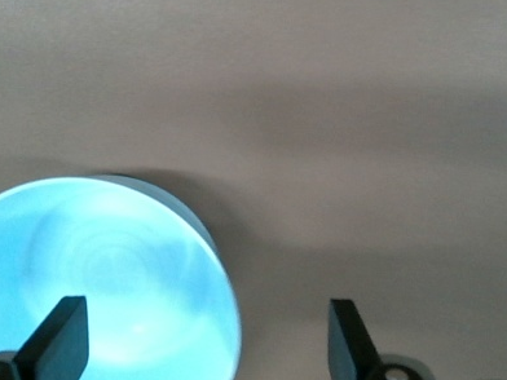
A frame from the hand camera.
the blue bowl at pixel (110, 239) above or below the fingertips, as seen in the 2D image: above
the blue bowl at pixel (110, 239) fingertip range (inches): 3.1
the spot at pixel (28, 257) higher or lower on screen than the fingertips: higher
